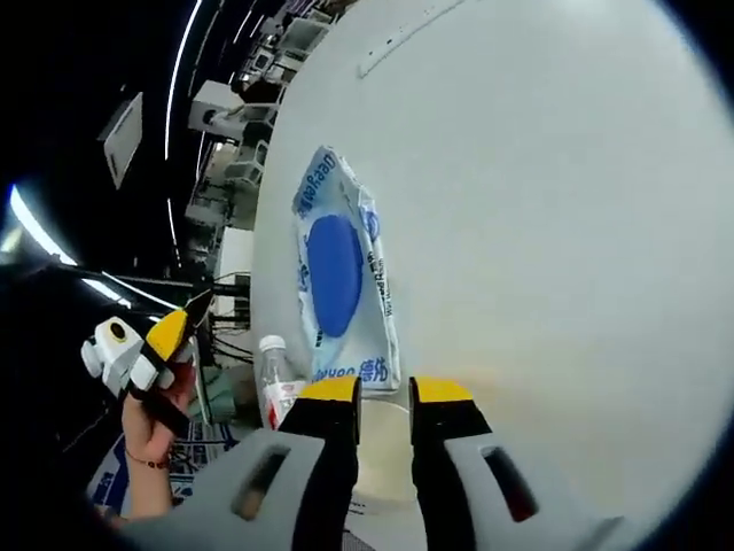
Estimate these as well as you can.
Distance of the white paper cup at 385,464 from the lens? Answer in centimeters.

Around 13.8 centimeters.

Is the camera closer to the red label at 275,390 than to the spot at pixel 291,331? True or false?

True

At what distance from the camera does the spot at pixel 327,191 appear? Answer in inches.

Around 8.5 inches.

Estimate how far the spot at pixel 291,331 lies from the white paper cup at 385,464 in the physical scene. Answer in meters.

0.198 meters

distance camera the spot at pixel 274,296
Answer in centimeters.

35.2 centimeters or so.

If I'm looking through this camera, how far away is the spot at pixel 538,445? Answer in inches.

About 2.8 inches.

